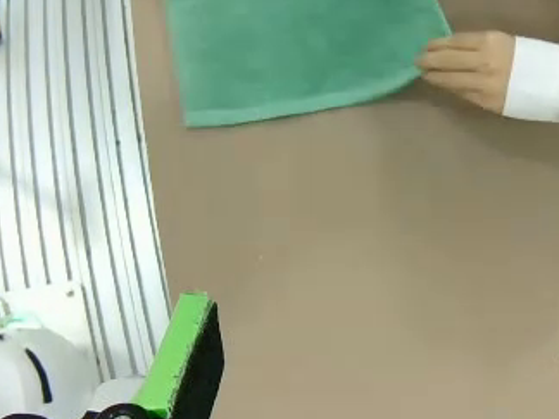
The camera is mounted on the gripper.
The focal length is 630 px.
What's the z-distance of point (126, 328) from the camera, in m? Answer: Estimated at 0.779m.
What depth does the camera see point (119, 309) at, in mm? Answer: Around 784mm.
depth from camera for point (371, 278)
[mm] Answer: Somewhere near 678mm.
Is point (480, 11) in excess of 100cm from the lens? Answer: No.
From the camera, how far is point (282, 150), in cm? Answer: Close to 70.0cm.
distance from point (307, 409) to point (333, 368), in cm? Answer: Roughly 5.3cm in a straight line.
